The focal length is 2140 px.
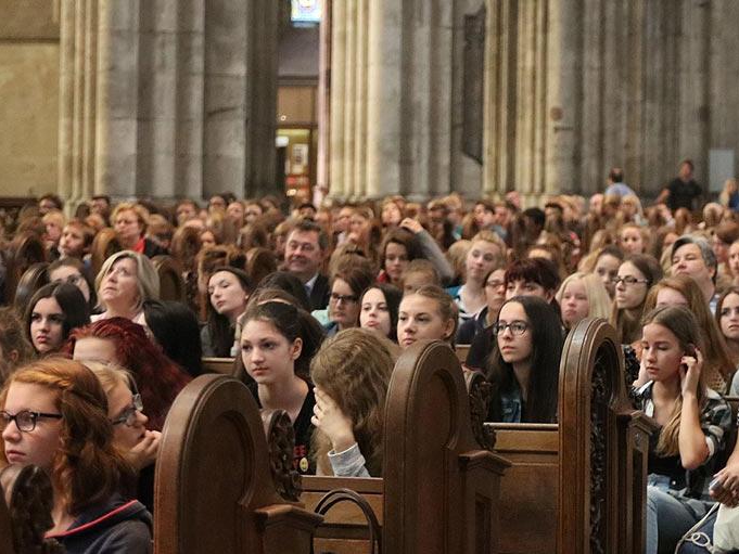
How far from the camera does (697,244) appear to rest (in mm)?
13587

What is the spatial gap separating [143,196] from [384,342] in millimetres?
17215

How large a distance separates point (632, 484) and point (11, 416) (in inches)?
133

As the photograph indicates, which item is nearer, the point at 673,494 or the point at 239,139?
the point at 673,494

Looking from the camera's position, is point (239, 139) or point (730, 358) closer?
point (730, 358)

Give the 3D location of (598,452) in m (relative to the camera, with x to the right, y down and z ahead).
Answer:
(0.86, 0.66, 7.98)

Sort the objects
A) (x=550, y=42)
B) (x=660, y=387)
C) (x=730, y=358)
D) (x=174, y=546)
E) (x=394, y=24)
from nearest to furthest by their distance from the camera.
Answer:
(x=174, y=546), (x=660, y=387), (x=730, y=358), (x=394, y=24), (x=550, y=42)

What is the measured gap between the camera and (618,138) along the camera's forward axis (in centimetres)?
4348

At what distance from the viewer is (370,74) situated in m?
31.4

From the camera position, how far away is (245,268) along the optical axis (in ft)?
47.1

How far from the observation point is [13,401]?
5.65 m

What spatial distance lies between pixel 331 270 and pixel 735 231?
18.7ft

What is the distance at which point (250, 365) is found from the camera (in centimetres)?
855

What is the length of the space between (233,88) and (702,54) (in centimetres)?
2244

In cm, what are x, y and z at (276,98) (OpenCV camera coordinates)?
(-161, -309, 3704)

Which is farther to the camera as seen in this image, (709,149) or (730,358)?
(709,149)

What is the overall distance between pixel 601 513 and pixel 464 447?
43.5 inches

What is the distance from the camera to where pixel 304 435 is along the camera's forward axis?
8271mm

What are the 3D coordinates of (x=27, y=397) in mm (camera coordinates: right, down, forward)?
(-893, 315, 5638)

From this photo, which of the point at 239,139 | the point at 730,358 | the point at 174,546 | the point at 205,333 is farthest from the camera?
the point at 239,139

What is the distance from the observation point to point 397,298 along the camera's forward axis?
37.7 ft

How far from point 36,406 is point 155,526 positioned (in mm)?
614

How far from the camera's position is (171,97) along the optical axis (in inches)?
987
